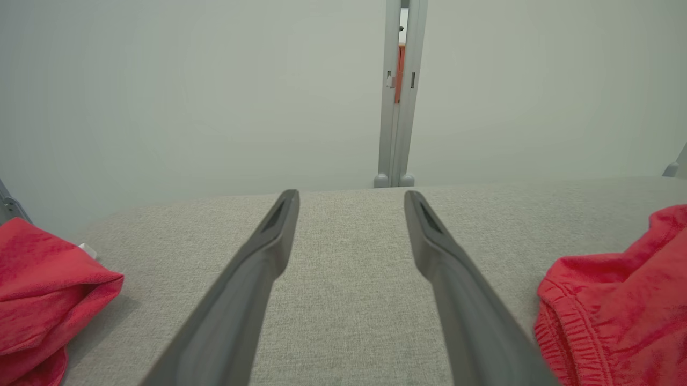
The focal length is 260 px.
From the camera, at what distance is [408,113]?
0.64 metres

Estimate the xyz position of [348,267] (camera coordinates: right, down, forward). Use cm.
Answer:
(0.5, 7.9, 24.9)

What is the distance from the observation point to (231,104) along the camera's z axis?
23.79 inches

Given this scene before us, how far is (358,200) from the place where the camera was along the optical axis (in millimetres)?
370

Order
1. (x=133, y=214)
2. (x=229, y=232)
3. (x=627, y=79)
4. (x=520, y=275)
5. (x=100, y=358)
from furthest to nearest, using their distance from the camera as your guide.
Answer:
(x=627, y=79) → (x=133, y=214) → (x=229, y=232) → (x=520, y=275) → (x=100, y=358)

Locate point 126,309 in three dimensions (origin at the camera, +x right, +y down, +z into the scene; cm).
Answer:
(-18.4, 10.7, 21.5)

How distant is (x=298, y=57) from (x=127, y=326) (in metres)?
0.54

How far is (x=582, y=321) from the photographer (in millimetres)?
149

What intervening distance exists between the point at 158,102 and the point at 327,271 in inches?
23.41

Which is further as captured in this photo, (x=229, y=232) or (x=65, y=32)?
(x=65, y=32)

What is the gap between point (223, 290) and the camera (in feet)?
0.20

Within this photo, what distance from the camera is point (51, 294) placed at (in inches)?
6.57

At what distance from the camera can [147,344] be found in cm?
18.9

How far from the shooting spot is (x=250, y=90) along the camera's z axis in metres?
0.59

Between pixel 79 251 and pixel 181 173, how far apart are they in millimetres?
512

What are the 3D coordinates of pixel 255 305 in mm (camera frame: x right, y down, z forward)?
(-22, 31, 67)

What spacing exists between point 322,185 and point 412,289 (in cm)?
51.7

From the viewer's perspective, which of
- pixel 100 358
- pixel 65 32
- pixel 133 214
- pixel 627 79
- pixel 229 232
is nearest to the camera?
pixel 100 358

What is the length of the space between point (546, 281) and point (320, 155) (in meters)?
0.55

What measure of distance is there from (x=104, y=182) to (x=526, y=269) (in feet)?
2.96

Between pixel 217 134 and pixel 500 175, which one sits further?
pixel 500 175

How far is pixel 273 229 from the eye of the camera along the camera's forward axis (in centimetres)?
8.2
